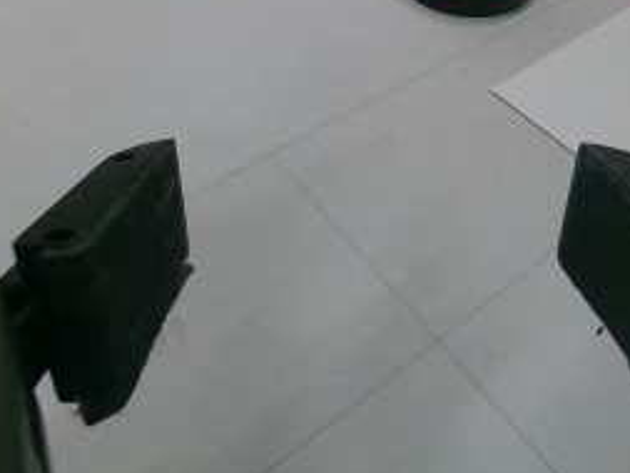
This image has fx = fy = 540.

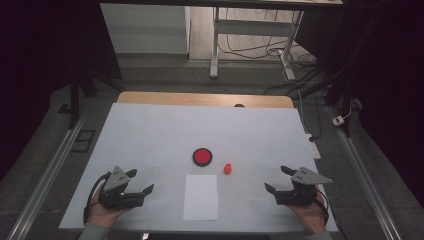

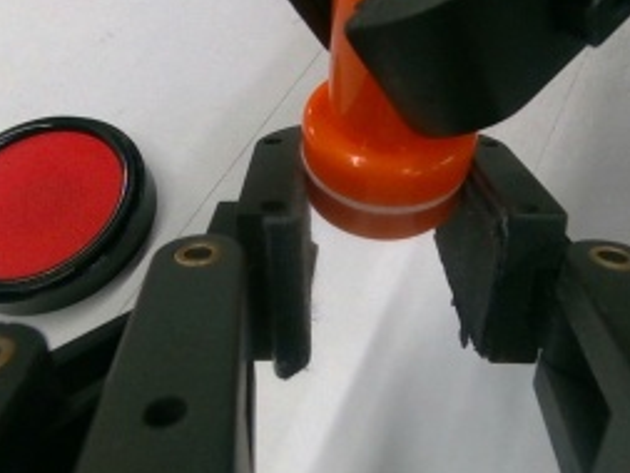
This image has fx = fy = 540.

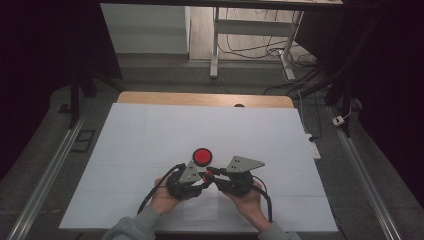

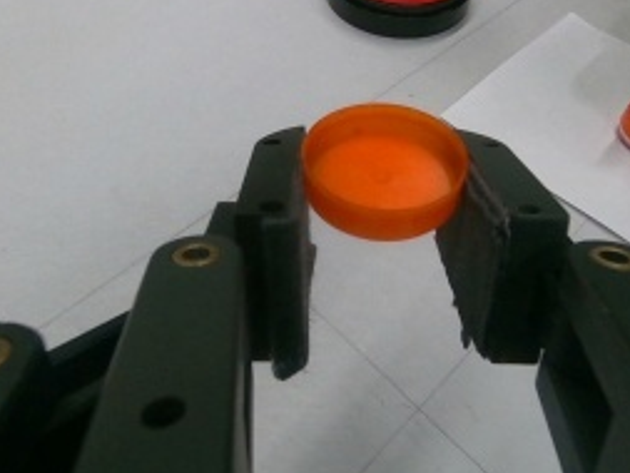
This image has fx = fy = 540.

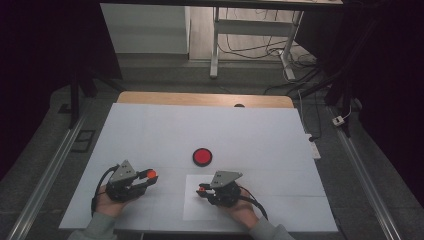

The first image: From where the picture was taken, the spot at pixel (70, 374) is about 79 millimetres away.
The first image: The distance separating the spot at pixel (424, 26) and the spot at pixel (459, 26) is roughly 16 millimetres.
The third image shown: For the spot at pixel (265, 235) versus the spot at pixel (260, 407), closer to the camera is the spot at pixel (265, 235).
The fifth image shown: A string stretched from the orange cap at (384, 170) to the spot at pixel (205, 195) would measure 101 millimetres.
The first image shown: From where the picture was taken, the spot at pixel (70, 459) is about 148 millimetres away.
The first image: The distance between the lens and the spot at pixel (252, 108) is 219 millimetres.
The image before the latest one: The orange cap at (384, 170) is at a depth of 103 millimetres.
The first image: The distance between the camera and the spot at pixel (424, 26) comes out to 246 millimetres.
